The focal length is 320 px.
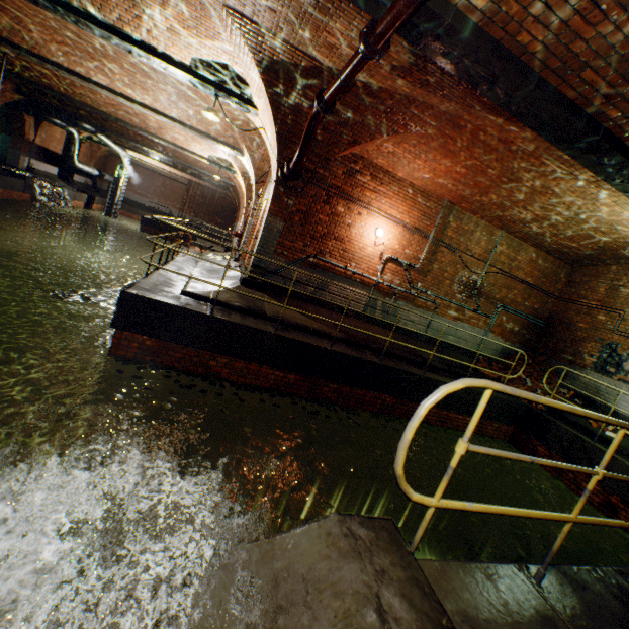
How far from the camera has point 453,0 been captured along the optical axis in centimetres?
320

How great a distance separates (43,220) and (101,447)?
23.4 meters

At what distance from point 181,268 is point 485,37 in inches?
337

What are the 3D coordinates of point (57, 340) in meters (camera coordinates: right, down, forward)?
(-10.90, 1.10, 13.78)

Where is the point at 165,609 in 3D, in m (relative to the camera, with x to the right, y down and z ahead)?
(-0.65, 1.28, 1.41)

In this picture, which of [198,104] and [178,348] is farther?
[198,104]

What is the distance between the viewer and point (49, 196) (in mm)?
21866

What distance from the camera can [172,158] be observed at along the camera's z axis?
65.9 feet

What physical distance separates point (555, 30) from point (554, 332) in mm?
10198

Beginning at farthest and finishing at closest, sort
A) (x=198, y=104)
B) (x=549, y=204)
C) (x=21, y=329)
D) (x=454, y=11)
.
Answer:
(x=21, y=329)
(x=198, y=104)
(x=549, y=204)
(x=454, y=11)

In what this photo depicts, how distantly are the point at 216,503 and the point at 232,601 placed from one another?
6.49m

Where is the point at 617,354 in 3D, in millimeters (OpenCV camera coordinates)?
(8611, 1137, 9134)

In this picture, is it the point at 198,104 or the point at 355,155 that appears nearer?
the point at 355,155

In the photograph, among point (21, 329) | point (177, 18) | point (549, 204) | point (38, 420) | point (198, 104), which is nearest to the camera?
point (177, 18)

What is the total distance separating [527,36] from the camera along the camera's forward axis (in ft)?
10.9

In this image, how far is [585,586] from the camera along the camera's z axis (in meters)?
2.48

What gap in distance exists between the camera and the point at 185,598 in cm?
146

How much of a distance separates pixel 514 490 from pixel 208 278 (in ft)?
32.3

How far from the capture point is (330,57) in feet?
17.5

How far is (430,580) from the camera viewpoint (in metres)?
2.00

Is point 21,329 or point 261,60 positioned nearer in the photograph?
point 261,60

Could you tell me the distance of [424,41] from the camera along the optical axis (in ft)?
11.9

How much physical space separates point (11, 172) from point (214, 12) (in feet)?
67.4
